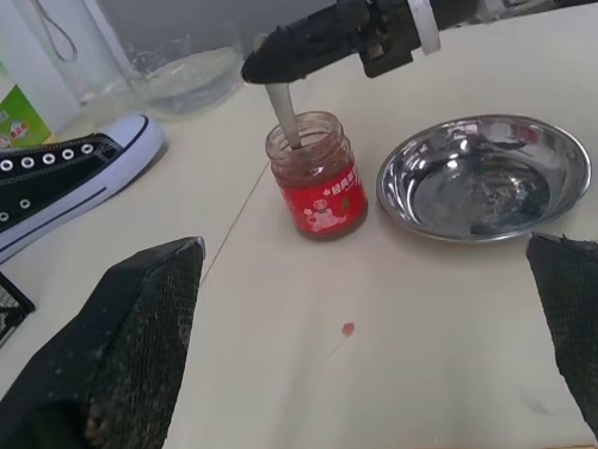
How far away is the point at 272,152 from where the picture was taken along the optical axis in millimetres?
314

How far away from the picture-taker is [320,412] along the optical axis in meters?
0.251

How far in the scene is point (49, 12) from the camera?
552 mm

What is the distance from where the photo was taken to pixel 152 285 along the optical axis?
76 mm

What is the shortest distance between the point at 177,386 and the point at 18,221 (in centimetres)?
46.3

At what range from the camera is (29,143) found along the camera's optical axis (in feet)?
1.840

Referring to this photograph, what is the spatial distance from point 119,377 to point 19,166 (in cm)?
48.1

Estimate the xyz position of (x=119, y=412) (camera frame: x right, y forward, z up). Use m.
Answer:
(-0.024, 0.065, -0.025)

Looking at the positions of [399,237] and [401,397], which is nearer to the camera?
[401,397]

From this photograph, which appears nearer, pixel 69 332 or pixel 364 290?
pixel 69 332

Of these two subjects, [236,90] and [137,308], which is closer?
[137,308]

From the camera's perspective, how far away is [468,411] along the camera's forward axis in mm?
225

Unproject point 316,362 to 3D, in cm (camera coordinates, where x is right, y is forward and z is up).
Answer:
(1.0, 27.5, -8.0)

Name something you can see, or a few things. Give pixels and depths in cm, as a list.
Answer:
- jam [319,177]: 31.1 cm
- spoon [284,111]: 29.7 cm
- red drop [349,330]: 28.5 cm

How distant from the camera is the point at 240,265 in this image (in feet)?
1.186

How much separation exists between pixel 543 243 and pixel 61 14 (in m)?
0.626

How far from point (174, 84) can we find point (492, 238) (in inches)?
17.94

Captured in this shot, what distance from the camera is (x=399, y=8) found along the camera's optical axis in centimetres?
22.7
